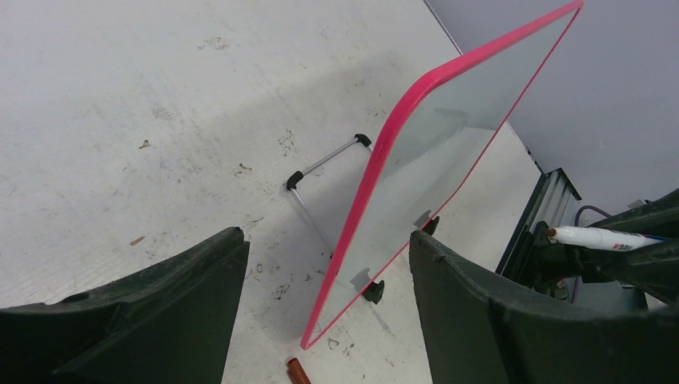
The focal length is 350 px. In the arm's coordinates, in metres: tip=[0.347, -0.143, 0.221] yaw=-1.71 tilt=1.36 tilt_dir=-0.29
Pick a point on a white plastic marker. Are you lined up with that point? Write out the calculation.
White plastic marker: at (592, 238)
Spot straight below the gripper: (204, 296)
Offset right in the picture ≈ 0.114 m
Offset up in the picture ≈ 0.005 m
Picture right, in the arm's axes = (cos(yaw), sin(yaw)) = (cos(-1.71), sin(-1.71)) = (-0.139, -0.990)
Picture up, in the arm's axes = (-sin(yaw), cos(yaw)) = (0.990, -0.139)
Move = offset right · picture right + offset up · picture up = 0.114 · (-0.139, -0.990) + 0.005 · (0.990, -0.139) = (-0.011, -0.114) m
Goal = tip + move = (0.347, -0.143) + (-0.011, -0.114) = (0.336, -0.257) m
Distance to move = √((-0.011)² + (-0.114)²) = 0.115 m
Lined up (within 0.02 m)? 0.115 ≥ 0.02, so no
